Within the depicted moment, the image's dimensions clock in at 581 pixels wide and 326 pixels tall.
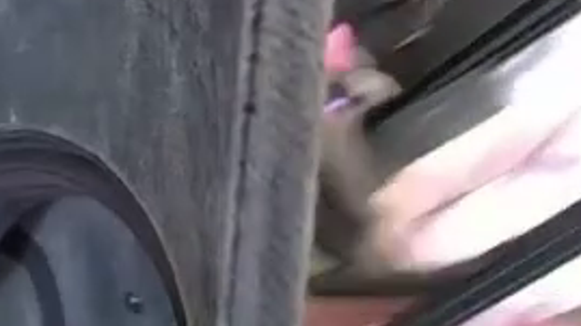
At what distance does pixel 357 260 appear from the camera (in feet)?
2.40

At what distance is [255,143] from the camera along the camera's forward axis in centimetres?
6.6

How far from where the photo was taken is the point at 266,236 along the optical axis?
0.07 meters

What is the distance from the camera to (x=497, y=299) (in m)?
0.67

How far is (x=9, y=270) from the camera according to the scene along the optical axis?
158 mm

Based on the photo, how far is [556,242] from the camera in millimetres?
645

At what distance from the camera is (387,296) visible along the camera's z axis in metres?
0.72

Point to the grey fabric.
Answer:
(89, 130)

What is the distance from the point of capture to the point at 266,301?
6.4 cm
